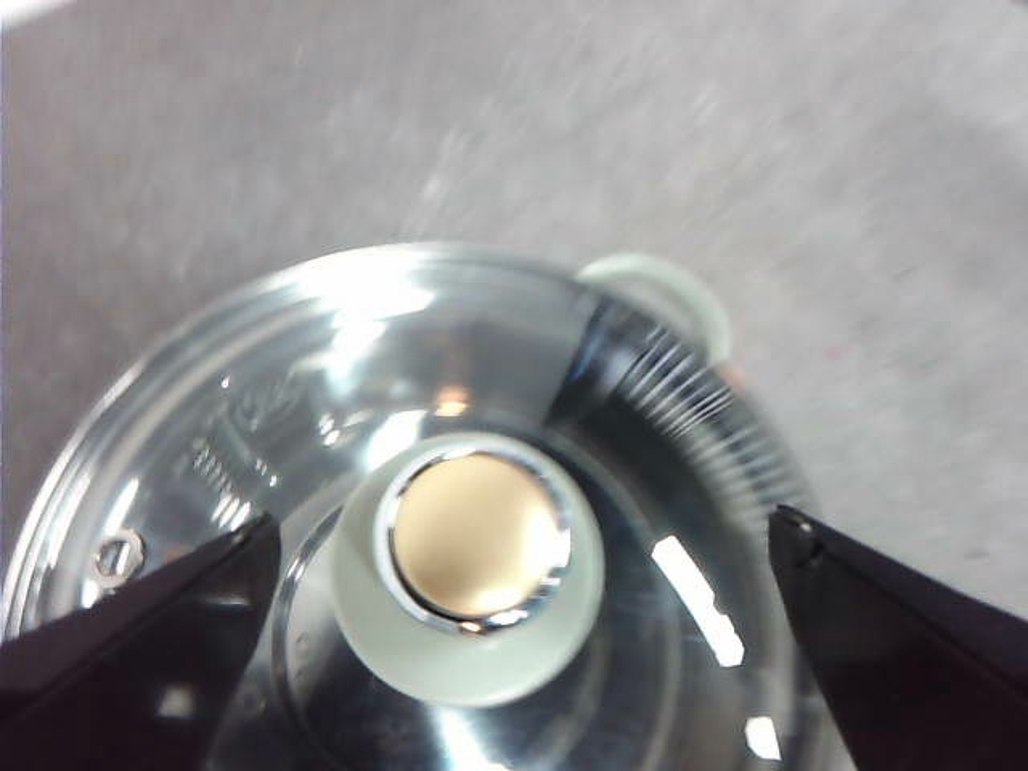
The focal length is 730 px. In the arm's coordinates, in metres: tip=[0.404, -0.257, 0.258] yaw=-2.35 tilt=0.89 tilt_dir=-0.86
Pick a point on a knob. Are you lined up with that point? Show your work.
Knob: pixel (477, 562)
Spot straight below the gripper: (508, 590)
Offset right in the picture ≈ -0.008 m
Offset up in the picture ≈ 0.006 m
Picture right, in the arm's axes = (cos(yaw), sin(yaw)) = (cos(-2.35), sin(-2.35)) = (-0.703, -0.711)
Picture up, in the arm's axes = (-sin(yaw), cos(yaw)) = (0.711, -0.703)
Move = offset right * picture right + offset up * picture up = -0.008 * (-0.703, -0.711) + 0.006 * (0.711, -0.703) = (0.010, 0.001) m
Goal = tip + move = (0.404, -0.257) + (0.010, 0.001) = (0.414, -0.256) m
Distance to move = sqrt(0.010^2 + 0.001^2) = 0.010 m
Lined up (within 0.02 m)? 0.010 < 0.02, so yes
